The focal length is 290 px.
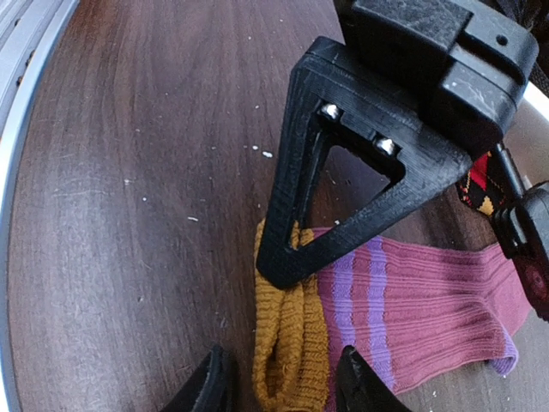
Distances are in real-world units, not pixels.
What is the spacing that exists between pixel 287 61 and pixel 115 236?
15.7cm

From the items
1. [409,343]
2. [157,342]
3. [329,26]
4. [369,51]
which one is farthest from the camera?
[329,26]

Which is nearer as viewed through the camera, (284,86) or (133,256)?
(133,256)

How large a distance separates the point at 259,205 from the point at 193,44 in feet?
0.387

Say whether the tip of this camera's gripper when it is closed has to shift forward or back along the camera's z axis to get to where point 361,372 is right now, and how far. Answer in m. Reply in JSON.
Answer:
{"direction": "back", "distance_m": 0.021}

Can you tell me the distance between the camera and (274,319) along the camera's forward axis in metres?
0.105

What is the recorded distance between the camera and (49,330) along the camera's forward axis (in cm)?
7.9

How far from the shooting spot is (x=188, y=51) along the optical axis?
159 millimetres

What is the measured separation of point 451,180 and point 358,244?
0.116 feet

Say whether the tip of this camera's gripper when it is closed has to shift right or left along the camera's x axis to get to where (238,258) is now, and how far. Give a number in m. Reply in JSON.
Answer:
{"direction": "left", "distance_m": 0.018}

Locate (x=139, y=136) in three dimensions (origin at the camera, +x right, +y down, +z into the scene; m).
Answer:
(-0.066, -0.032, 0.125)

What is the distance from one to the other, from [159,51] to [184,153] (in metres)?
0.078

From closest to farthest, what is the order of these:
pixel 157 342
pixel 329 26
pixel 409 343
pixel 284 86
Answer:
1. pixel 157 342
2. pixel 409 343
3. pixel 284 86
4. pixel 329 26

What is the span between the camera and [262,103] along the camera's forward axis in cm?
16.0

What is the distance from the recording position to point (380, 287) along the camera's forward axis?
0.429 ft

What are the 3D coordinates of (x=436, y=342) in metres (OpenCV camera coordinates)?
(0.086, 0.075, 0.131)

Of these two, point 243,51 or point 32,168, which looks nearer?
point 32,168

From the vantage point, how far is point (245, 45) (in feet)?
0.588

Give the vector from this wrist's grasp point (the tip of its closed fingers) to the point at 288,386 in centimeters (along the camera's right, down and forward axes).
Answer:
(0.2, 1.4, 0.3)

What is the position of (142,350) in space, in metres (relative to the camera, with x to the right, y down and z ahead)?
(-0.050, 0.054, 0.091)

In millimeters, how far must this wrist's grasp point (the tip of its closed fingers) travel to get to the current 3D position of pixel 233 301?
31

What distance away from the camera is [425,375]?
12.1cm

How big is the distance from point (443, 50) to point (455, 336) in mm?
155

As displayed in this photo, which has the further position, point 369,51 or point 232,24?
point 232,24

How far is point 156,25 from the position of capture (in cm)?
16.1

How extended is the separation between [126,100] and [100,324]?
107 millimetres

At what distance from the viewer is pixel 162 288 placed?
0.103 metres
